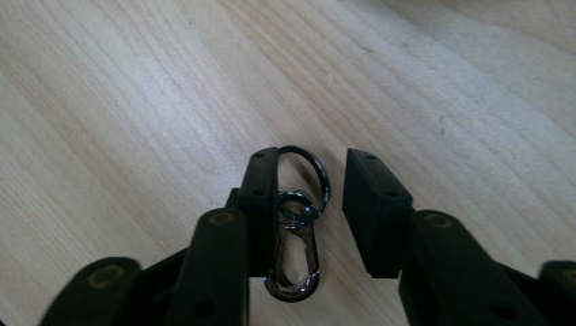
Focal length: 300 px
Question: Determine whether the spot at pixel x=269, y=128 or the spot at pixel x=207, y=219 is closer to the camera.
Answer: The spot at pixel x=207, y=219.

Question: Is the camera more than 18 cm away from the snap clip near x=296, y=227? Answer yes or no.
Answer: No.

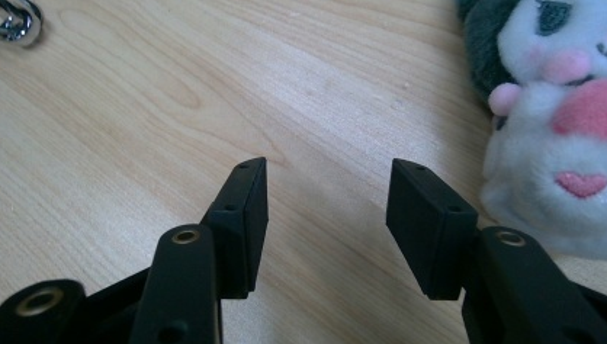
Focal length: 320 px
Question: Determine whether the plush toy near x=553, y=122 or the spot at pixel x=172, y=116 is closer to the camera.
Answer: The plush toy near x=553, y=122.

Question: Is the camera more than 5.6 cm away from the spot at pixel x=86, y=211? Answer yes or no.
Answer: Yes.

